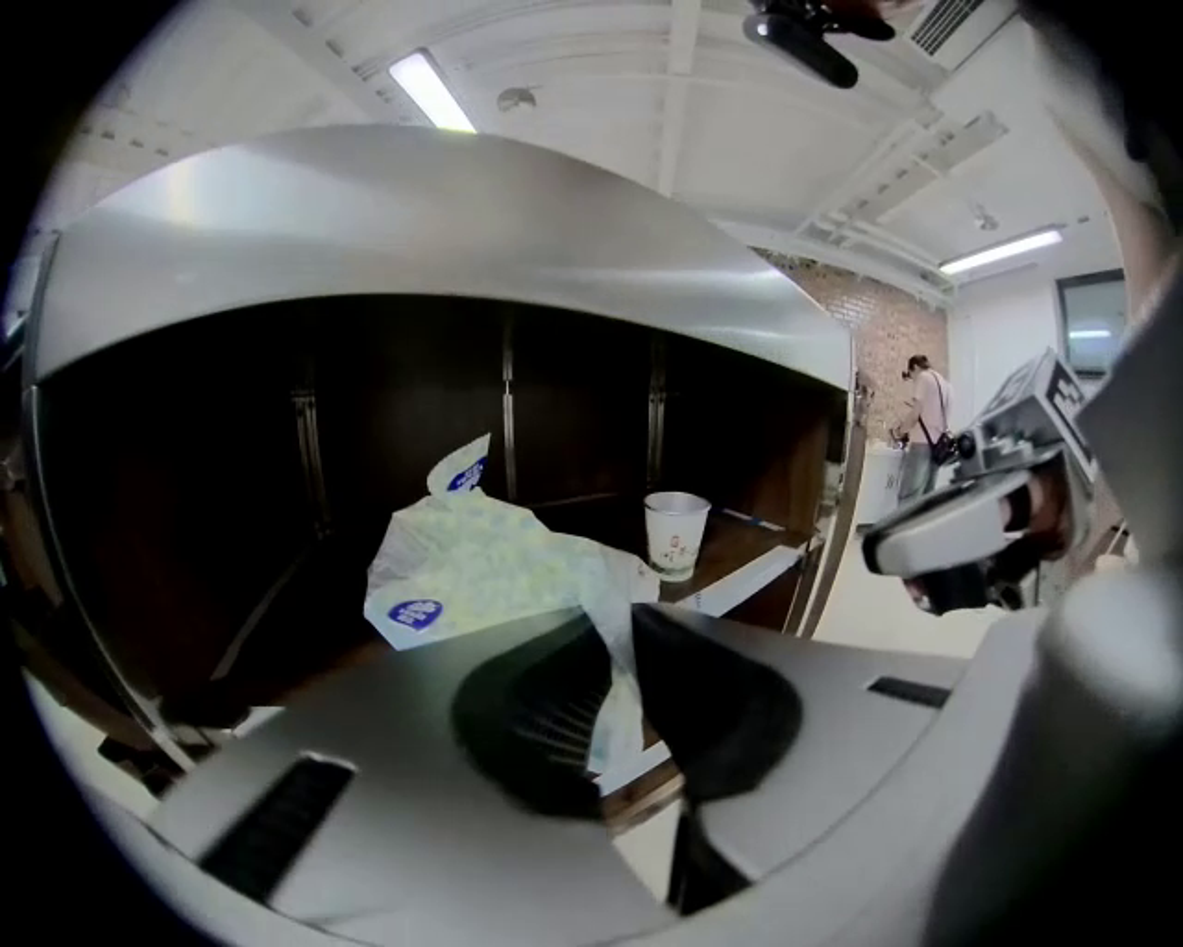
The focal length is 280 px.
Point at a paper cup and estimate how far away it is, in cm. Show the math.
Location: (675, 529)
Endpoints: (647, 537), (701, 537)
Span in the image = 701 − 647 = 54 px
True span ≈ 5.8 cm
Depth = focal length × true span / span in the image = 280 × 5.8 / 54 = 30.1 cm
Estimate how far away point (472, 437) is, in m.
0.460
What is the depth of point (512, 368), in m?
0.470
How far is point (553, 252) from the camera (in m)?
0.098
